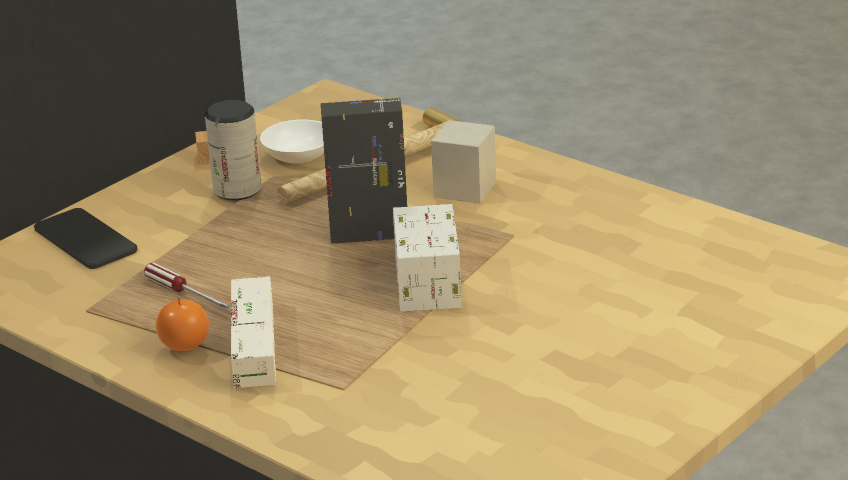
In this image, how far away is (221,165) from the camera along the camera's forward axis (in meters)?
2.571

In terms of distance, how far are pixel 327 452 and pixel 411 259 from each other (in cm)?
30.8

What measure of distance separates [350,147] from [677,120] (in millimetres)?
2443

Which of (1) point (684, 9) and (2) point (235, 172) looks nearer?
(2) point (235, 172)

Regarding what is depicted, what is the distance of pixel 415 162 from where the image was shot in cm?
267.9

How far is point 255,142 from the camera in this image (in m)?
2.577

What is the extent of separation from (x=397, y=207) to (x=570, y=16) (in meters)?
2.980

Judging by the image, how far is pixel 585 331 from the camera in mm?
2273

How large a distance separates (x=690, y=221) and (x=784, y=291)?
0.676 feet

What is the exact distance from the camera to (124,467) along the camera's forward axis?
313.6 cm

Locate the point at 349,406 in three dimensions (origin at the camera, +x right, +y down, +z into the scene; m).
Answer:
(-0.083, 0.186, 2.156)

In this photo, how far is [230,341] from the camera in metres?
2.283

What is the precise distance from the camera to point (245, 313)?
7.414 ft

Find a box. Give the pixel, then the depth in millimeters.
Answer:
[252, 333], 2220 millimeters

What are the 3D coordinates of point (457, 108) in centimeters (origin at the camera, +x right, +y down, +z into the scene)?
(8.4, -33.1, 486.0)

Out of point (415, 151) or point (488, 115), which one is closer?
point (415, 151)

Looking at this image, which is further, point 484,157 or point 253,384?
point 484,157

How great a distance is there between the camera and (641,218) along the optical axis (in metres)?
2.510
